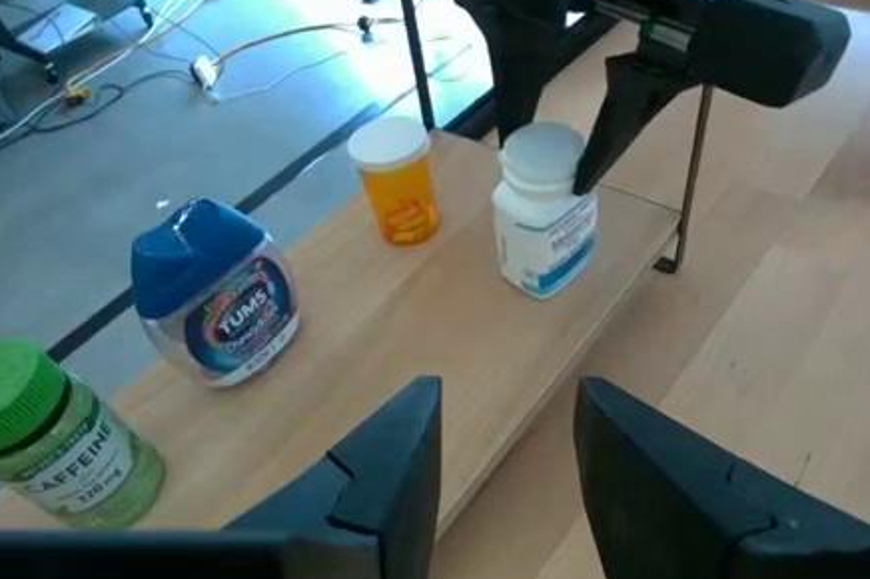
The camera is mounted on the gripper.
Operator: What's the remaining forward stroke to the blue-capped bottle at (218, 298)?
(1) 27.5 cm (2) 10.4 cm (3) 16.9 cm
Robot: 3
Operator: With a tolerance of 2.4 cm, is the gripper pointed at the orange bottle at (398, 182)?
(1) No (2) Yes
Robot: 1
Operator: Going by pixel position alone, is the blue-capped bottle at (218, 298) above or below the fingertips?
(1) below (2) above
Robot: 2
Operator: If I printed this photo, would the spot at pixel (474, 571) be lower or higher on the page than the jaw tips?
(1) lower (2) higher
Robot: 1
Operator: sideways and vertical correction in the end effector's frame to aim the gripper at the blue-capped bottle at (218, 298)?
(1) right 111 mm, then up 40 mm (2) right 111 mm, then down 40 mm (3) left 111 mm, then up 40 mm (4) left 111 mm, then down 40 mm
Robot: 4
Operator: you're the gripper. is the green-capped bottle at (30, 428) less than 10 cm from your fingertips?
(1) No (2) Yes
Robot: 1
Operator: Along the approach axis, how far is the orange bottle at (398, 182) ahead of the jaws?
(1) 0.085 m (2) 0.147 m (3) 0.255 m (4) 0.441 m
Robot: 3
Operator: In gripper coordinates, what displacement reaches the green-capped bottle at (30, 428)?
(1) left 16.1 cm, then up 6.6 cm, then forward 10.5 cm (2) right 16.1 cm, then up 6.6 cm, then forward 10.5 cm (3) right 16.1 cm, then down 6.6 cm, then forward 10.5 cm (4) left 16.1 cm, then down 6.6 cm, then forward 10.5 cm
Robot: 4
